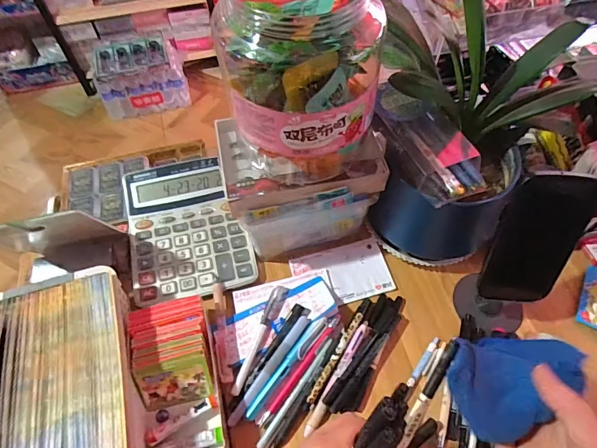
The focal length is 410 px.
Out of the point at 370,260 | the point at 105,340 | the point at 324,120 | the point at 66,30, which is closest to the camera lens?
the point at 324,120

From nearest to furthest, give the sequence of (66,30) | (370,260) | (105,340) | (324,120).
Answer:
(324,120), (105,340), (370,260), (66,30)

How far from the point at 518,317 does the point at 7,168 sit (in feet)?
5.81

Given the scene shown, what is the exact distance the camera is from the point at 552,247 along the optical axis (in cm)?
44.1

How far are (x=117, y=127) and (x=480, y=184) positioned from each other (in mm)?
1687

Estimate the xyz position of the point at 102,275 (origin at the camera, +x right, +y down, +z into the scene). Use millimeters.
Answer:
(-213, 56, 453)

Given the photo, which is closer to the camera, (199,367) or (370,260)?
(199,367)

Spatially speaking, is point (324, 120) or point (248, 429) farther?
point (248, 429)

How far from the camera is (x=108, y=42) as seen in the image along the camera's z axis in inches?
66.36

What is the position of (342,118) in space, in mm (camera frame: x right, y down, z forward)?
(40, -94, 361)

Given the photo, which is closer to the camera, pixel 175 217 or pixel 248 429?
pixel 248 429

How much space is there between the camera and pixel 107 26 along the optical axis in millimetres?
1666

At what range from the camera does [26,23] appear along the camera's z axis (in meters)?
1.66

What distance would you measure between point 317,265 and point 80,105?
1.66 m

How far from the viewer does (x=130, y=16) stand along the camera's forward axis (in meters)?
1.68

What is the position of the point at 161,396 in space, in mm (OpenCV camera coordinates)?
(-150, 190, 456)

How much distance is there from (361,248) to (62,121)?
1651 mm

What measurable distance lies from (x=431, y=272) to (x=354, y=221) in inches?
5.01

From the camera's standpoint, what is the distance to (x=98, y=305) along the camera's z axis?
43.7 centimetres

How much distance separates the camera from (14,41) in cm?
169.1

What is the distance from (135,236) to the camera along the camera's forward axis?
1.806ft

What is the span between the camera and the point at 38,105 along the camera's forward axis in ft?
5.72
